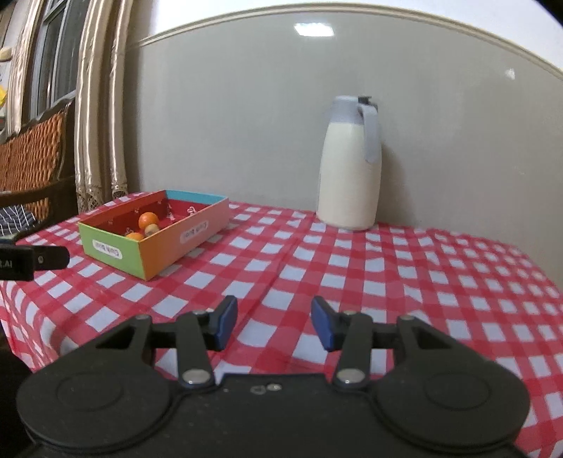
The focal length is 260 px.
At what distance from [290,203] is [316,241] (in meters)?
0.25

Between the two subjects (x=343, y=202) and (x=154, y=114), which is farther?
(x=154, y=114)

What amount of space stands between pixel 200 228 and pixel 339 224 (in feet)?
0.87

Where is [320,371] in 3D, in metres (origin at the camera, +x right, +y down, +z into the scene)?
(0.040, 0.112, 0.201)

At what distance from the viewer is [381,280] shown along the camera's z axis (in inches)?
13.46

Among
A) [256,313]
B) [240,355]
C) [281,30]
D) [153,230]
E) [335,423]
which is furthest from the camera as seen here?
[281,30]

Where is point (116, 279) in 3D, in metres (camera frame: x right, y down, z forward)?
(-0.216, 0.056, 0.309)

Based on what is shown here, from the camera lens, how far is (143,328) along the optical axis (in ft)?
0.25

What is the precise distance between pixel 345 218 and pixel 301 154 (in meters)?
0.23

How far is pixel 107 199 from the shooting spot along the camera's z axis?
30.72 inches

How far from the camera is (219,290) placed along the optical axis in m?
0.31

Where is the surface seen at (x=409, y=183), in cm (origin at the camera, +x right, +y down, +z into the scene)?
(32.5, -13.3, 56.3)

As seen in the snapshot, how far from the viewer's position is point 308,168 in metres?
0.64

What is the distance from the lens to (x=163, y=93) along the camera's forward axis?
0.69m

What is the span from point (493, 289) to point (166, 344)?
44.6 cm

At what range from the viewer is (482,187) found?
49.2 cm

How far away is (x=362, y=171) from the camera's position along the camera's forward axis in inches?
18.21

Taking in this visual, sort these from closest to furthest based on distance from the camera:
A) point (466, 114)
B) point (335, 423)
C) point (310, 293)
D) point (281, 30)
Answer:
1. point (335, 423)
2. point (310, 293)
3. point (466, 114)
4. point (281, 30)

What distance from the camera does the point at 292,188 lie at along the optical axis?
66.9 centimetres

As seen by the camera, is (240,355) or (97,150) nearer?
(240,355)

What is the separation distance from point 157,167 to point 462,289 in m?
0.88

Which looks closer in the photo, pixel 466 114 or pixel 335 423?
pixel 335 423

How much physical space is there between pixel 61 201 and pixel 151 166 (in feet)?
1.34
